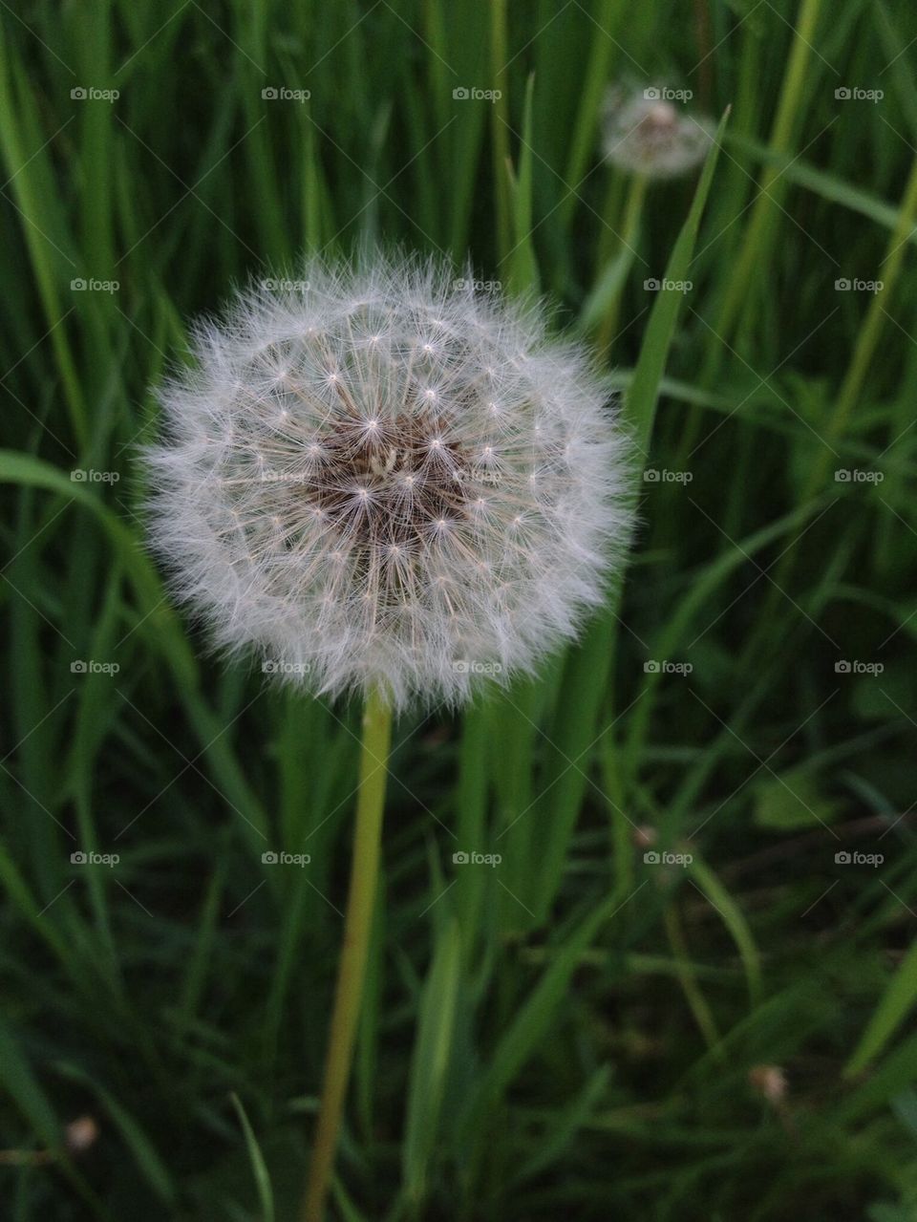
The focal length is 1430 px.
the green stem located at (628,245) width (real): 0.004 m
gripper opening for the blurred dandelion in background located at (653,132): 0.036 m
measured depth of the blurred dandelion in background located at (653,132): 0.474 m
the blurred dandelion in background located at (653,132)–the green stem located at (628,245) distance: 0.065 m
